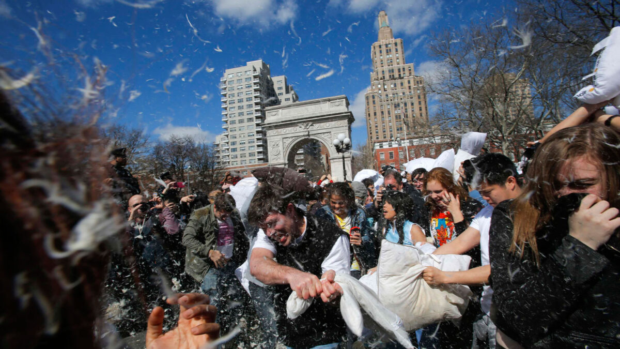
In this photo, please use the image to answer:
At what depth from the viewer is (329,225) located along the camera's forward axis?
2.07m

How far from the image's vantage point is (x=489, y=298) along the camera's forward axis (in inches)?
77.4

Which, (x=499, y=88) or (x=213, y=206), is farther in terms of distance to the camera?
(x=499, y=88)

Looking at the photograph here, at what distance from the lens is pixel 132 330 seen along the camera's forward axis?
4004mm

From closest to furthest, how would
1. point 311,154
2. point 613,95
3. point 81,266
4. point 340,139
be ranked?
point 81,266 → point 613,95 → point 340,139 → point 311,154

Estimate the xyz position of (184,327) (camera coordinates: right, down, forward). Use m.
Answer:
(-0.53, 0.65, 1.33)

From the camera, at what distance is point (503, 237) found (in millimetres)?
1431

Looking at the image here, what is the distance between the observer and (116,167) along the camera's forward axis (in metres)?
2.75

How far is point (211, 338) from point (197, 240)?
2.90 metres

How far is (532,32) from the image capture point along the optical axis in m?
11.6

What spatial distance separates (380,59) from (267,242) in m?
69.5

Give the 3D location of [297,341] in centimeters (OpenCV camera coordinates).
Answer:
(-7, 101, 190)

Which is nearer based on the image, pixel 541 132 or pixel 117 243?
pixel 117 243

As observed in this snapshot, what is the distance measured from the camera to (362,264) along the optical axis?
393cm

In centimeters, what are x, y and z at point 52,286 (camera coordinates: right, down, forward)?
(-44, 19, 54)

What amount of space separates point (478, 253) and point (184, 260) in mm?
3982

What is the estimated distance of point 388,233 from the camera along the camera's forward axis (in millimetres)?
3695

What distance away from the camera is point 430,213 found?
356cm

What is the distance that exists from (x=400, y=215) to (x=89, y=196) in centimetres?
334

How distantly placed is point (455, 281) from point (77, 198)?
6.75 feet

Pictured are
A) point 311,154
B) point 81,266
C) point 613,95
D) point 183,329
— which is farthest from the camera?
point 311,154

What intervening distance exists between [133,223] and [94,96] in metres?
3.74

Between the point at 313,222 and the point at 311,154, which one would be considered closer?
the point at 313,222
